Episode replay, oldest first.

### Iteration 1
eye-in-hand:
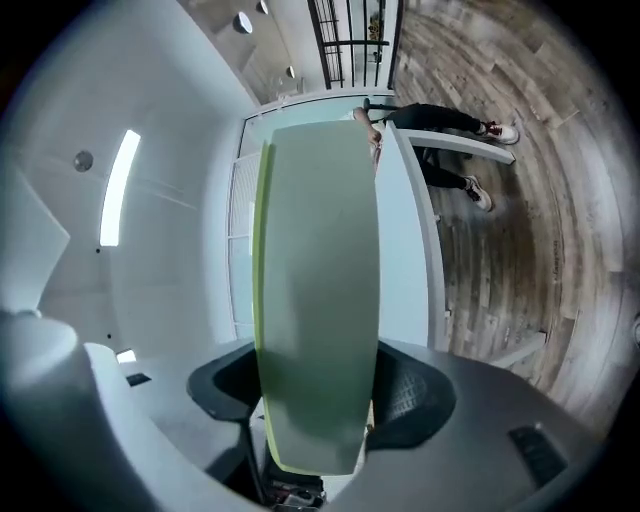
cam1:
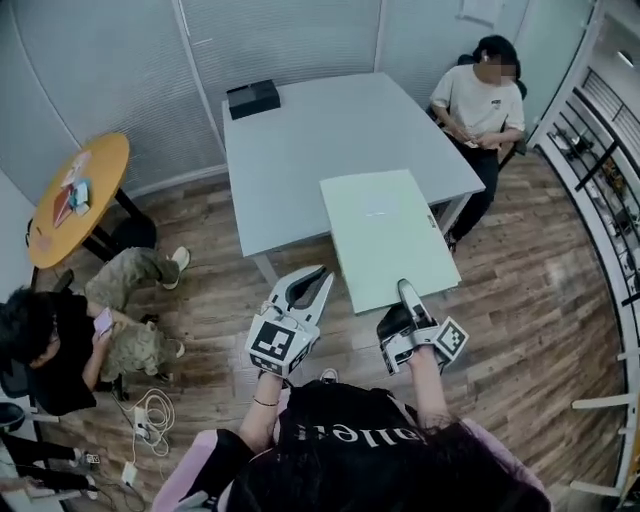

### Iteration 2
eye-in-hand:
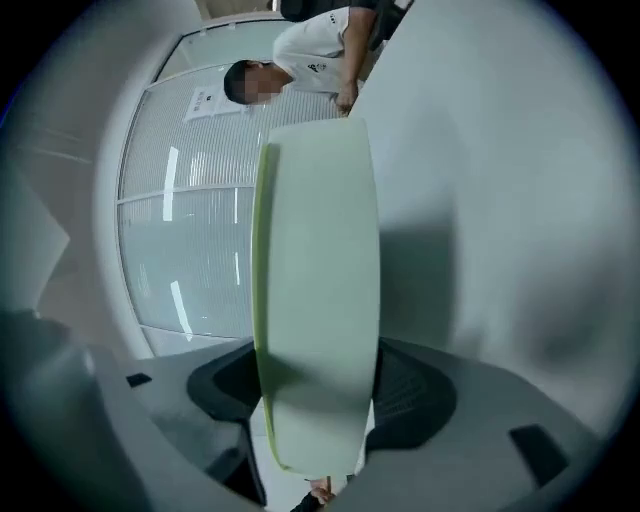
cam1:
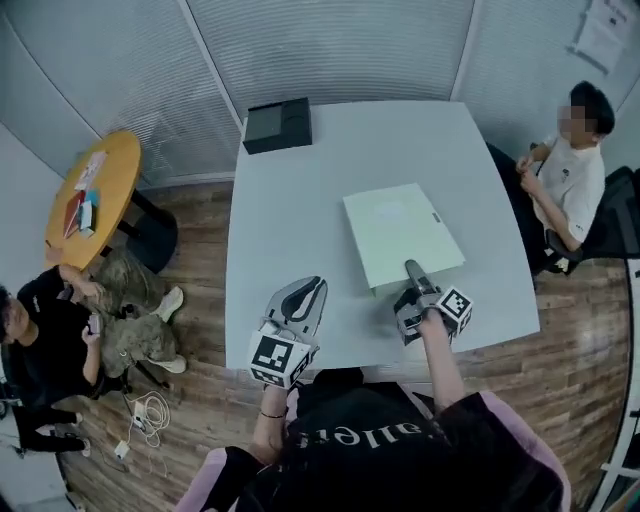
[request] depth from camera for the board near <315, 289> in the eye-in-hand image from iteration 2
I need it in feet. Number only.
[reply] 0.2
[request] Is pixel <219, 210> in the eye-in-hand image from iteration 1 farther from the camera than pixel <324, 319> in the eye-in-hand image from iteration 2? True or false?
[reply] True
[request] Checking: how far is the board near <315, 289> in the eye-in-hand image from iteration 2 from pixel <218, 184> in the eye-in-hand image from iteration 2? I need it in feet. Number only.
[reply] 3.3
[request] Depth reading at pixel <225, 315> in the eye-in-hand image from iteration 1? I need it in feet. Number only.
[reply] 5.4
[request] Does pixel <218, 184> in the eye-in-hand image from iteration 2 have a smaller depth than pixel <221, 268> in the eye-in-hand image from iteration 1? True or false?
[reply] True
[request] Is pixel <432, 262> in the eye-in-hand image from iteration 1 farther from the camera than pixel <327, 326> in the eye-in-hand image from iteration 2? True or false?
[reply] True
